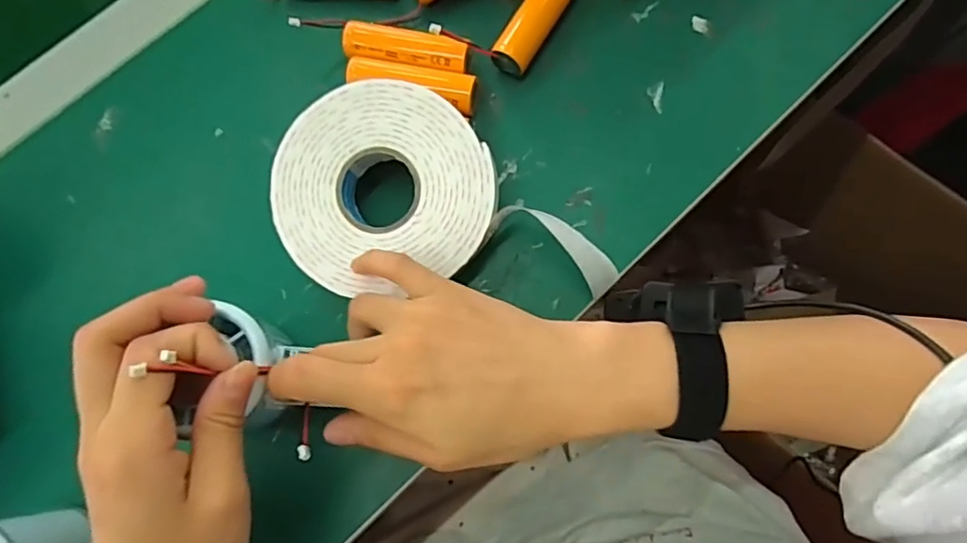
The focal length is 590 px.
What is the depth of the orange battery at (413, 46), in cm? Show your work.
Edge pixels: (341, 38), (468, 54)
Actual size: about 7.3 cm
Size in the image = sqrt((468 - 341)^2 + (54 - 38)^2) = 128 px
Depth = focal length * actual size / size in the image = 590 * 7.3 / 128 = 33.6 cm
